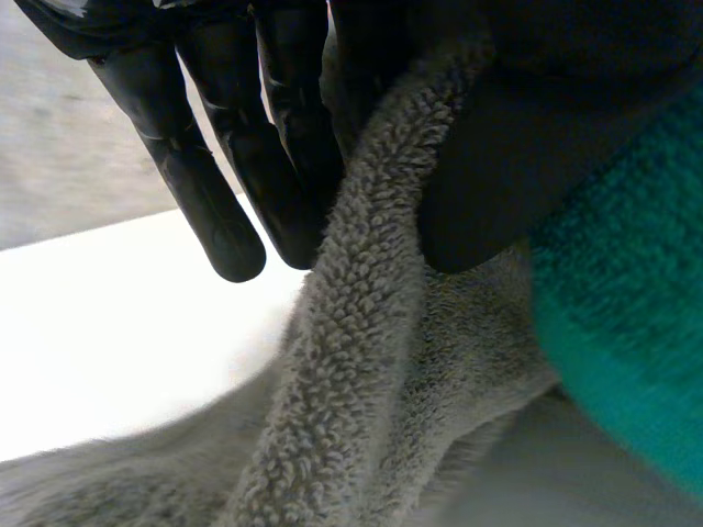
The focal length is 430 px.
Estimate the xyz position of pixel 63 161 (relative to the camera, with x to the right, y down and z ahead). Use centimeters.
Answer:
(-36.8, -13.4, 54.4)

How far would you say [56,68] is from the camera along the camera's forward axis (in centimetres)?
52.3

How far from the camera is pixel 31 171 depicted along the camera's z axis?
1.713 feet

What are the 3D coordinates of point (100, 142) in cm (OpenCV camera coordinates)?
(-33.6, -16.7, 57.1)

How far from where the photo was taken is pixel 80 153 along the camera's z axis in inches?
21.90

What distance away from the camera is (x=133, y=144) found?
23.69 inches

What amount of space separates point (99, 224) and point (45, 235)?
0.064 meters

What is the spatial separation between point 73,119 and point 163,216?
16.0cm

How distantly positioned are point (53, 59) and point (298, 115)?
1.825ft

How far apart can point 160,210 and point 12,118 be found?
0.203m

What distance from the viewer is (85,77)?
0.546 m

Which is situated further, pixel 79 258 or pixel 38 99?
pixel 38 99

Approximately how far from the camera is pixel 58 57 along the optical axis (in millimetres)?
523

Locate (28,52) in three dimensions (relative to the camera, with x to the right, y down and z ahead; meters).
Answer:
(-0.380, -0.252, 0.501)

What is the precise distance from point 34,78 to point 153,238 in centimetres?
25.3

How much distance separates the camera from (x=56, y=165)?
1.770ft

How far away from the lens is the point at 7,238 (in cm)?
51.7

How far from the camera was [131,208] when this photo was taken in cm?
61.4

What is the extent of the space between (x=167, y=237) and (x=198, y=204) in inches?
15.17
